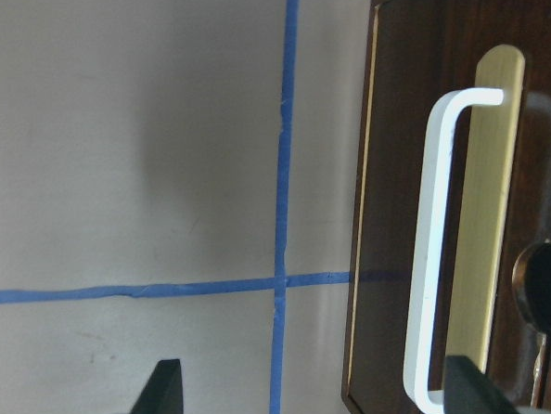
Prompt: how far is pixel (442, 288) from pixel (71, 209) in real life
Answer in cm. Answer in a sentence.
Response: Pixel (442, 288) lies at a distance from pixel (71, 209) of about 25.3 cm.

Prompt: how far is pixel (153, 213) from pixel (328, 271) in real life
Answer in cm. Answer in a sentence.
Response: Pixel (153, 213) lies at a distance from pixel (328, 271) of about 15.4 cm.

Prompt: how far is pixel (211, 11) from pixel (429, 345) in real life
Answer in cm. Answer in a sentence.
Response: Pixel (211, 11) lies at a distance from pixel (429, 345) of about 26.4 cm.

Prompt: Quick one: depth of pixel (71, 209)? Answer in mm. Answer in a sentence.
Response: The range from the camera to pixel (71, 209) is 310 mm.

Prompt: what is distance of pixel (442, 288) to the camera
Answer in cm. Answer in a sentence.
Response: The camera sees pixel (442, 288) at a depth of 23.6 cm.

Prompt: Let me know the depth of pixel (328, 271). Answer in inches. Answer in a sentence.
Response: From the lens, pixel (328, 271) is about 14.6 in away.

